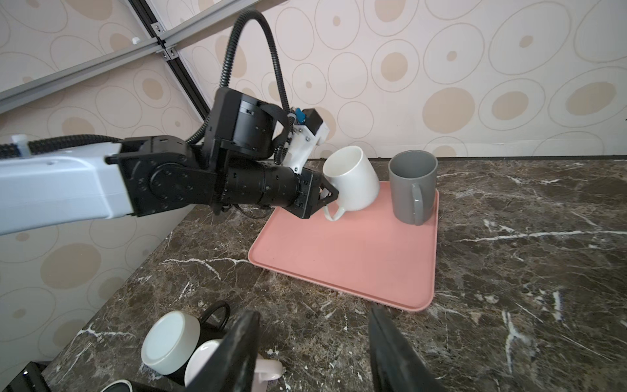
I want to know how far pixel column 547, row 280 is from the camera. Estimated at 31.4 cm.
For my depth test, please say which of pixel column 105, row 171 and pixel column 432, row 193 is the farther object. I think pixel column 432, row 193.
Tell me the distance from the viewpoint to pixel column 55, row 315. Approximately 53.2 cm.
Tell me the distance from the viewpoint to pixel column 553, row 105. It's about 42.6 cm away.
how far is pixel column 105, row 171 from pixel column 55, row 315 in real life Roughly 63.5 cm in a straight line.
